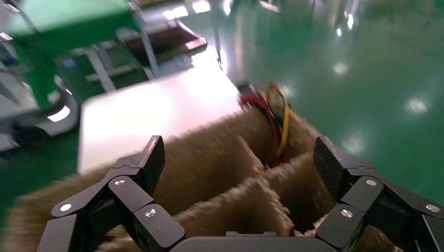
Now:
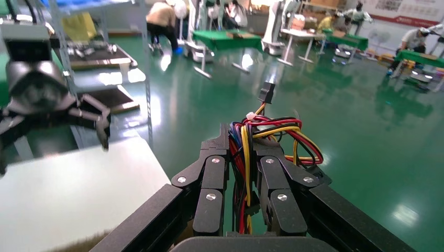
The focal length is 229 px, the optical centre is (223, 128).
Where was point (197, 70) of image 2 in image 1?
[263, 5]
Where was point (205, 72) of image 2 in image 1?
[273, 6]
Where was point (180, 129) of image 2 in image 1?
[249, 70]
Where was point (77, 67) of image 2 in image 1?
[144, 1]
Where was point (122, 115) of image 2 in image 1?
[190, 53]
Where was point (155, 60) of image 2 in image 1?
[217, 2]
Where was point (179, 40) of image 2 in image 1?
out of view
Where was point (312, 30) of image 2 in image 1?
out of view
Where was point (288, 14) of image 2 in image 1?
out of view
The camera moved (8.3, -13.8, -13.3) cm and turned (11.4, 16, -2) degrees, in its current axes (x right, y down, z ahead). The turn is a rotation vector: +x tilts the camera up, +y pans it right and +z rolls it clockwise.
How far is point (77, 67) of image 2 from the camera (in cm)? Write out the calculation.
Match in image 1: (144, 1)
Lens distortion: small
Without the rotation = (144, 1) rotated by (-11.4, -16, 2) degrees = (79, 39)
Disparity in y = 39 - 67 = -28 px
Pixels from centre = 39 - 128 = -89 px
Depth = (focal length * move down - pixels from centre * move ahead) / disparity = (229 * (-13.8) - (-89) * (-13.3)) / (-28) = (-3160.2 - 1183.7) / (-28) = -4343.9 / (-28) = 155.1 cm
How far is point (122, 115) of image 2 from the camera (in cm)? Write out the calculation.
Match in image 1: (190, 53)
Lens distortion: small
Without the rotation = (190, 53) rotated by (-11.4, -16, 2) degrees = (125, 95)
Disparity in y = 95 - 115 = -20 px
Pixels from centre = 95 - 128 = -33 px
Depth = (focal length * move down - pixels from centre * move ahead) / disparity = (229 * (-13.8) - (-33) * (-13.3)) / (-20) = (-3160.2 - 438.9) / (-20) = -3599.1 / (-20) = 180.0 cm
